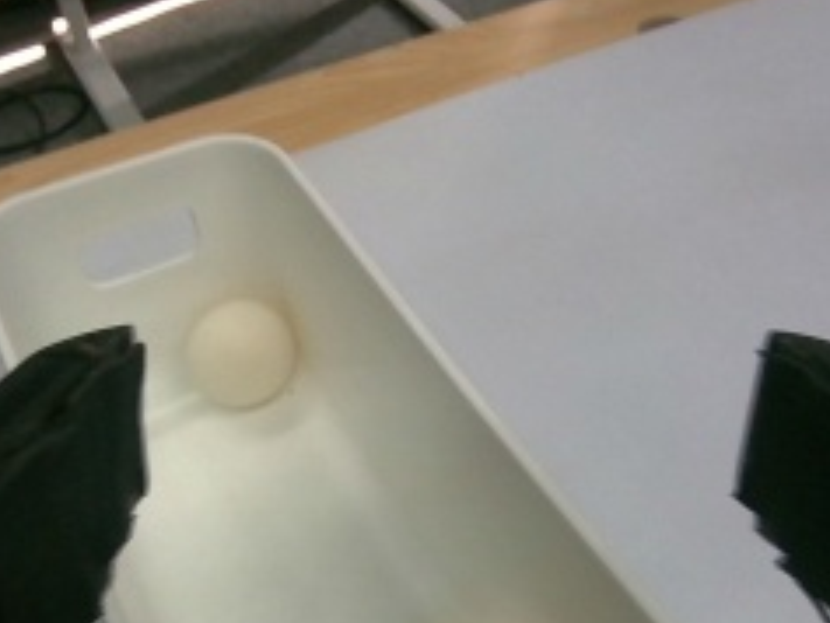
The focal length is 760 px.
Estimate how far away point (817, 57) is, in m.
0.466
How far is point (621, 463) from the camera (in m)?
0.281
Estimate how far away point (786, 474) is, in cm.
8.6
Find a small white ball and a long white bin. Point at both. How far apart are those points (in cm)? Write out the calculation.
Small white ball: pixel (243, 344), depth: about 27.3 cm
Long white bin: pixel (355, 565), depth: about 25.5 cm
Offset across the image: about 8.4 cm
Depth offset = 27.3 - 25.5 = 1.8 cm
Total distance = sqrt(offset across the image^2 + depth offset^2) = sqrt(8.4^2 + 1.8^2) = 8.6 cm
